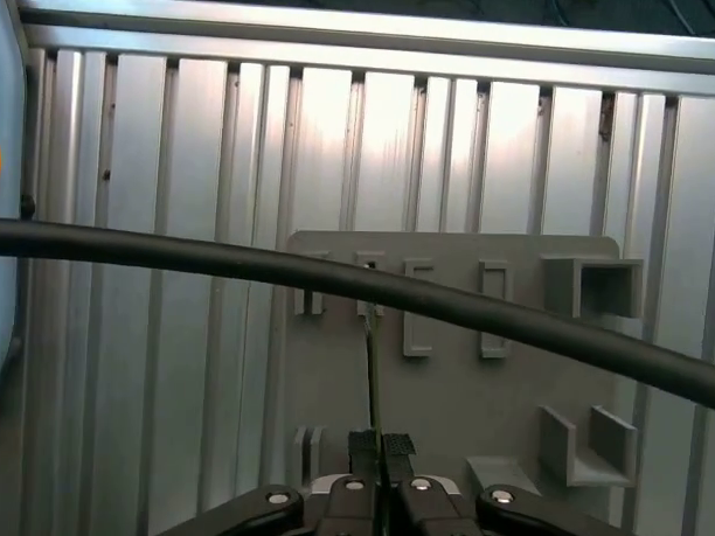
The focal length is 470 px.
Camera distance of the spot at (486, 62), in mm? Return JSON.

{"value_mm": 292}

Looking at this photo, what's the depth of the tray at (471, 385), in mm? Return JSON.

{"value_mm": 289}

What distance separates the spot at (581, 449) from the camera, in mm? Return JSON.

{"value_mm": 282}

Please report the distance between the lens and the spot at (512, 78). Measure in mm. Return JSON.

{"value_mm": 292}

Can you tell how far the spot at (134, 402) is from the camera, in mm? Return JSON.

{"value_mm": 297}

